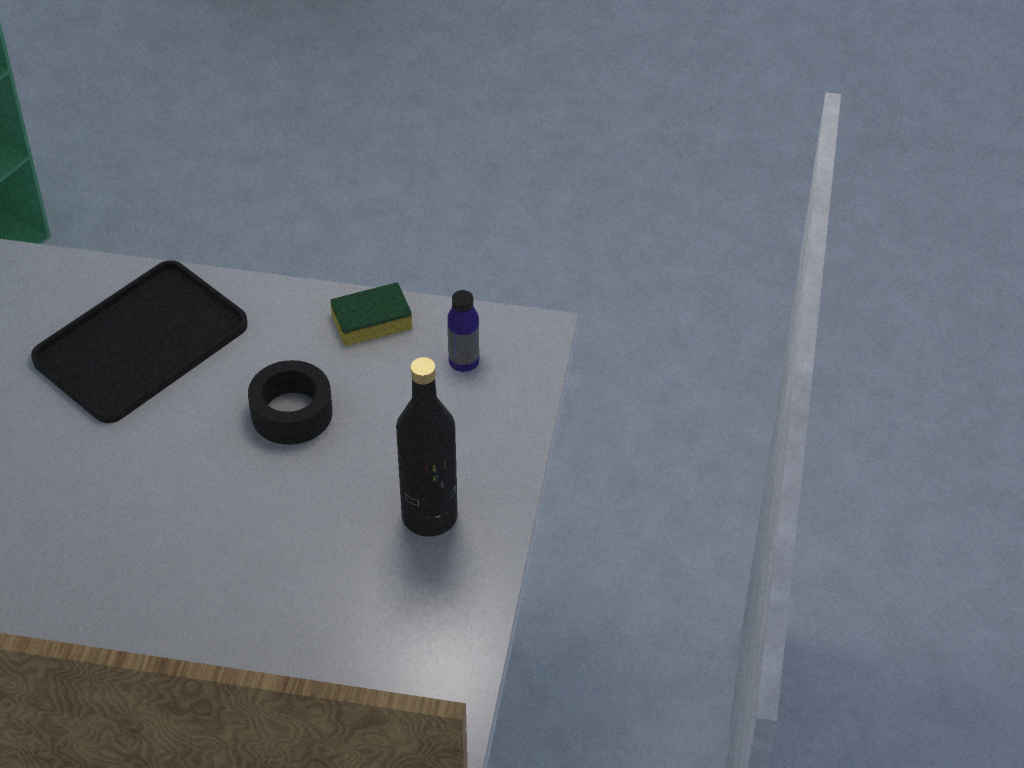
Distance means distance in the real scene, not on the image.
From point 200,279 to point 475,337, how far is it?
1.458ft

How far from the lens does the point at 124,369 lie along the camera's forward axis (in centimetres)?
290.6

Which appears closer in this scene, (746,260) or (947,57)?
(746,260)

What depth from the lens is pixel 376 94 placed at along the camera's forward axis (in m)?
4.461

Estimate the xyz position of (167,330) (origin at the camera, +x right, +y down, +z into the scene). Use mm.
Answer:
(-503, -78, 2956)

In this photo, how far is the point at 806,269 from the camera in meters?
2.401

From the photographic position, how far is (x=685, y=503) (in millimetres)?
3712

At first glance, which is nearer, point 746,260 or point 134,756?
point 134,756

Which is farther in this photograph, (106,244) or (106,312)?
(106,244)

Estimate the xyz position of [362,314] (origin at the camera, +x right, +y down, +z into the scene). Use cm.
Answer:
(-21.7, -10.1, 293.4)

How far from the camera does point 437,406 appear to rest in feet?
8.398

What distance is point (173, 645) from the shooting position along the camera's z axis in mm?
2598

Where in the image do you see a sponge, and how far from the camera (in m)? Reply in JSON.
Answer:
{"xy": [371, 314], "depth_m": 2.935}

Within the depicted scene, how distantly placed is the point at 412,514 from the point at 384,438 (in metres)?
0.176

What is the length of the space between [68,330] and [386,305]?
18.29 inches

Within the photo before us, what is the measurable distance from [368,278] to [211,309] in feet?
3.673

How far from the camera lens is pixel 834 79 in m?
4.499

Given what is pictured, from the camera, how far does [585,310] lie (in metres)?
4.032
